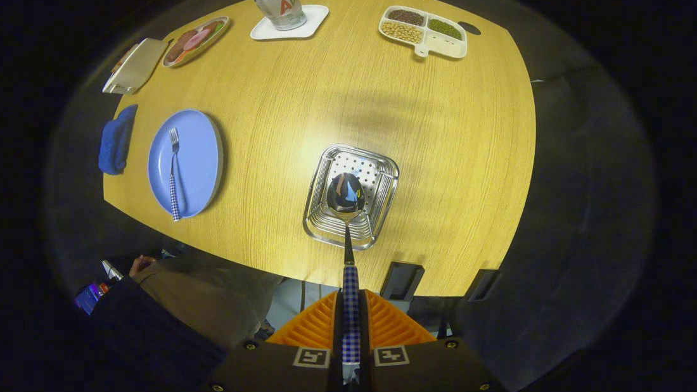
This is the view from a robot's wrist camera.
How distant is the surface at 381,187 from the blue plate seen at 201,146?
31.0 centimetres
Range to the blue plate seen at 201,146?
27.4 centimetres
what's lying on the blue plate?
a fork with a checkered handle is lying on the blue plate.
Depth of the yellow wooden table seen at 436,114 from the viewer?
26.2 centimetres
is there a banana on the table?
no, there's no banana on the table.
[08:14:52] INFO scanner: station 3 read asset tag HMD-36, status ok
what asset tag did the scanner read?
the scanner read asset tag HMD-36.
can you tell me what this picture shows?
a gripper with orange fingers holds a spoon over a metal tray on a wooden table, with some dishes and utensils around it.
